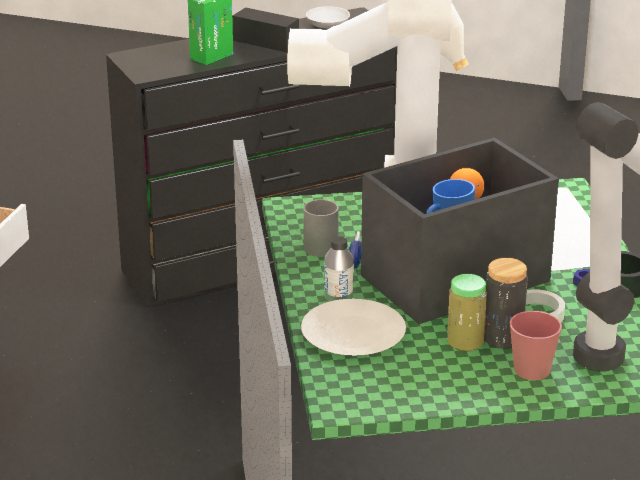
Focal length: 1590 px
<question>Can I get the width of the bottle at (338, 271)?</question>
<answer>A gripper closing on the bottle at (338, 271) needs an opening of about 0.05 m.</answer>
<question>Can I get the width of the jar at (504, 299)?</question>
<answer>The physical width of the jar at (504, 299) comes out to 0.07 m.</answer>
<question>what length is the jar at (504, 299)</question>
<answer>The physical length of the jar at (504, 299) comes to roughly 0.16 m.</answer>
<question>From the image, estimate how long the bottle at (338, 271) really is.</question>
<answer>The length of the bottle at (338, 271) is about 0.12 m.</answer>
